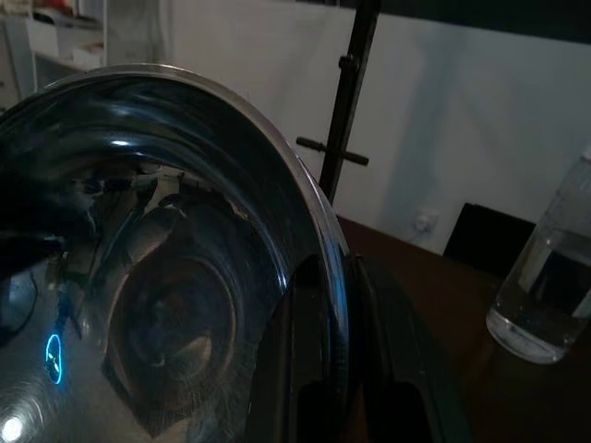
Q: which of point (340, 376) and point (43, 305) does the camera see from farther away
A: point (43, 305)
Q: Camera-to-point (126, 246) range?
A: ~154 millimeters
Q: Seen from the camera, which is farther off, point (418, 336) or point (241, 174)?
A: point (241, 174)
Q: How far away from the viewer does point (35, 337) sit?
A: ~154 millimeters
